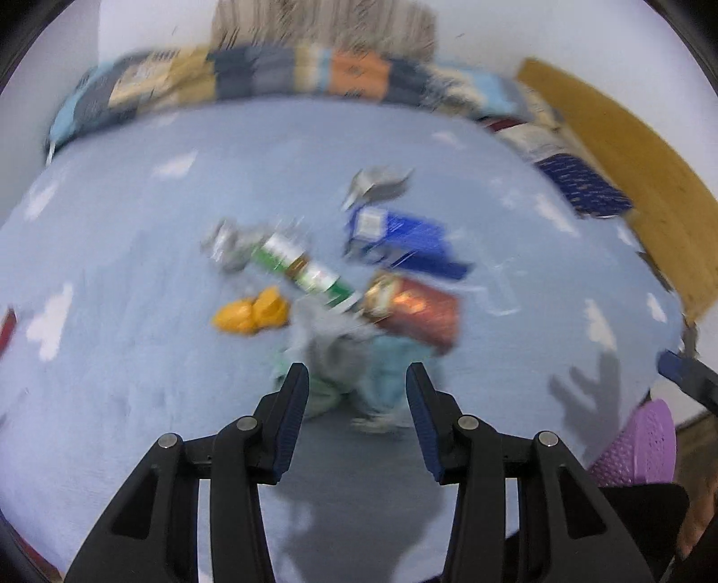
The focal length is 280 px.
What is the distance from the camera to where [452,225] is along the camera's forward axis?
33.7 cm

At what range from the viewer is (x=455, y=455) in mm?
63

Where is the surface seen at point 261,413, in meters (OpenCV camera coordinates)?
(-0.032, 0.037, 0.081)

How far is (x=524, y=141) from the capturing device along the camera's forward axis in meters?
0.674

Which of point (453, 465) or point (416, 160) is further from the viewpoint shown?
point (416, 160)

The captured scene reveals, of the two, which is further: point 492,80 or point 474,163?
point 492,80

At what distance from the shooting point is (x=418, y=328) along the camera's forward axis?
219mm

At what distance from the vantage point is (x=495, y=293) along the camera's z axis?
28.2 centimetres

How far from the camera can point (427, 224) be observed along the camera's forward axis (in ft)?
0.892

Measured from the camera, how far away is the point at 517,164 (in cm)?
59.9

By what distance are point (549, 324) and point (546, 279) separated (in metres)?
0.083

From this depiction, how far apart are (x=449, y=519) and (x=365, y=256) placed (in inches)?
9.61

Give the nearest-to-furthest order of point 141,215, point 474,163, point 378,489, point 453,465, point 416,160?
point 453,465, point 378,489, point 141,215, point 416,160, point 474,163

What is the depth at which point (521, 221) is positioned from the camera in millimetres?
396

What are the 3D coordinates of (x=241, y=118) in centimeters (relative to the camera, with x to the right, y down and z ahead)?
(-24.6, -38.0, 45.1)

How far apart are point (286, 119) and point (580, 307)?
0.629m

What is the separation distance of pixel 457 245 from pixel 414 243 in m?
0.092

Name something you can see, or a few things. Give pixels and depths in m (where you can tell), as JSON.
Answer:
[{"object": "light blue sheet", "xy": [112, 269]}, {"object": "grey flattened box", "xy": [377, 182], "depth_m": 0.293}, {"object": "blue carton", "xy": [400, 238], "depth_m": 0.255}, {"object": "red snack packet", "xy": [418, 310], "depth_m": 0.228}, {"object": "teal bag", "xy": [386, 368], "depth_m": 0.195}, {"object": "wooden headboard", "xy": [628, 148]}]
